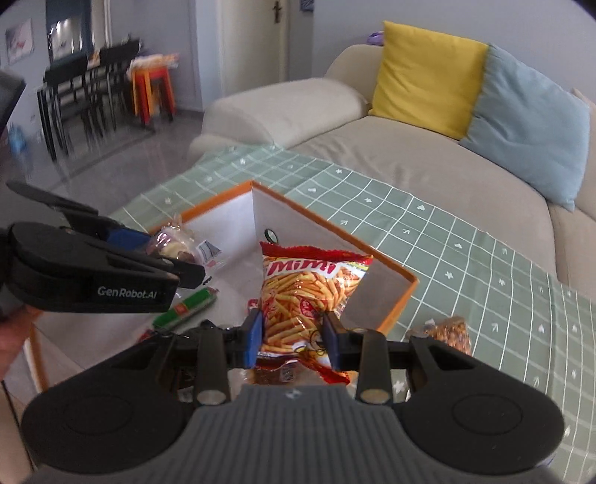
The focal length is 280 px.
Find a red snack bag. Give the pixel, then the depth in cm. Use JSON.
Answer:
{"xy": [304, 293], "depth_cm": 14.3}

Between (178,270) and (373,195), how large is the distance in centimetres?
43.5

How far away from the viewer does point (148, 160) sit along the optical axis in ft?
5.080

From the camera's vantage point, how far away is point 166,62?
5.526ft

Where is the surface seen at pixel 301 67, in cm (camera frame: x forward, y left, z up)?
(231.4, -7.3, 179.4)

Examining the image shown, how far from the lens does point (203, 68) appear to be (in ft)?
5.754

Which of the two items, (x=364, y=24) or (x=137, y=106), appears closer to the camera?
(x=364, y=24)

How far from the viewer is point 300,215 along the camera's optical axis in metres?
0.284

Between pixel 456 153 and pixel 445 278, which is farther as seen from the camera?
pixel 456 153

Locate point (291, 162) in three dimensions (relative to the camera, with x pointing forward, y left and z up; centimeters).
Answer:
(60.0, 0.7, 19.5)

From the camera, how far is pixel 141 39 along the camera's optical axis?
6.156 feet

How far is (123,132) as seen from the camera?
202.5 cm

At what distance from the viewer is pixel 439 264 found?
39.0cm

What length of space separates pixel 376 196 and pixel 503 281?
28.5cm

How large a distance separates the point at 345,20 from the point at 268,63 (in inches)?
60.38

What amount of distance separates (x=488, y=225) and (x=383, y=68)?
71.9 cm

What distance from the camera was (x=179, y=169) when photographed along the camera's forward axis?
1.432 meters

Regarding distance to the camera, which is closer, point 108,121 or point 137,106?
point 137,106
